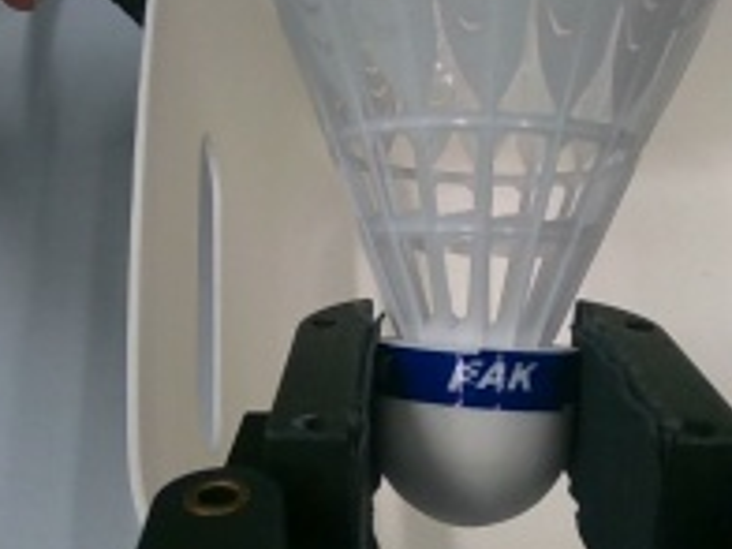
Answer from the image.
Q: How far is the surface at (420, 408) away from the surface at (341, 225)? Measure in millimetres. Roughly is fine. Number only.
A: 229
Q: How far is the surface at (535, 532) away from the surface at (13, 517)? Measure in millimetres. Roughly is fine. Number only.
A: 178
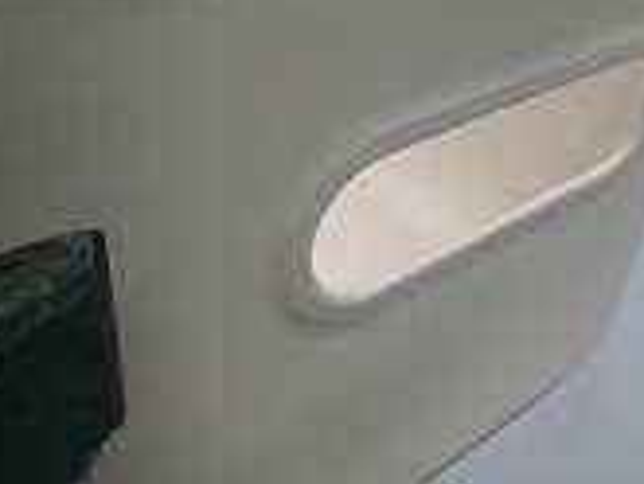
Q: How far is the surface at (419, 189) away from the surface at (181, 17)? Measure in millimetres. Roughly is fine. Number only.
A: 205
Q: How far is the surface at (37, 368) away from the surface at (146, 333)? Measure in millimetres. Roughly is fine. Number only.
A: 48
